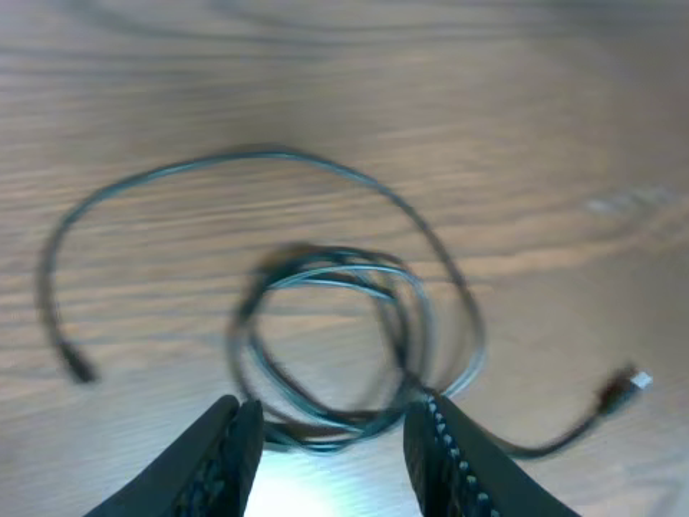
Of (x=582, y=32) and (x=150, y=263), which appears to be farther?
(x=582, y=32)

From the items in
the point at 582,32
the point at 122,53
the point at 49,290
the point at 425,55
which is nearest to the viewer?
the point at 49,290

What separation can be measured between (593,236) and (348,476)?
0.261 meters

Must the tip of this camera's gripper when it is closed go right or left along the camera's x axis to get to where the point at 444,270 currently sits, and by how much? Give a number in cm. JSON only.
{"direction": "right", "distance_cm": 7.5}

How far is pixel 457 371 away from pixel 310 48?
0.257 meters

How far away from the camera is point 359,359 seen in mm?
317

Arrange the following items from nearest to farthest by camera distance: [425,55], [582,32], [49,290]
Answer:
[49,290]
[425,55]
[582,32]

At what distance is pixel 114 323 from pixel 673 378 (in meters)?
0.416

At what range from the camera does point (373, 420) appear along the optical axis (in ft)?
1.028

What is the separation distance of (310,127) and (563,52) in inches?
9.06

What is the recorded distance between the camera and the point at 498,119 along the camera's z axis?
36.8cm

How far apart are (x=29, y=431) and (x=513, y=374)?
1.039 feet

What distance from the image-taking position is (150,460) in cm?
28.0

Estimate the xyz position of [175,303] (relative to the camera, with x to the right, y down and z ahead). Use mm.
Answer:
(-108, 29, 296)

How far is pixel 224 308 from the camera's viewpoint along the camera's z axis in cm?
30.2

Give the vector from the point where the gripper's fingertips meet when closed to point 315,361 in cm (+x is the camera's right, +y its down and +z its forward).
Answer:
(-1.7, 3.4, 21.5)

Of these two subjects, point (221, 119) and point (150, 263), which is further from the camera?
point (221, 119)

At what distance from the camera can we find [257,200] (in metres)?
0.317

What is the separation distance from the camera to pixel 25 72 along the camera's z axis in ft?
0.969

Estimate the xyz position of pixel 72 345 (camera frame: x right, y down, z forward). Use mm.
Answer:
(-166, 53, 279)

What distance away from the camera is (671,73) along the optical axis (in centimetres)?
41.5

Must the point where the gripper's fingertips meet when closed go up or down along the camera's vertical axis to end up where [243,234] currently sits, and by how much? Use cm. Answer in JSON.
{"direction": "up", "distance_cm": 5.0}

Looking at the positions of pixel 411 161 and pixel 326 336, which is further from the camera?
pixel 411 161

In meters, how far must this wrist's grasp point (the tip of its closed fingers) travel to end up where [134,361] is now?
0.231

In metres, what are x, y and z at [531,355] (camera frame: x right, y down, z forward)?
(0.138, 0.071, 0.346)

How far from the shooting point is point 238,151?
0.319 meters

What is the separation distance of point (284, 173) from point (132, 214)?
4.08 inches
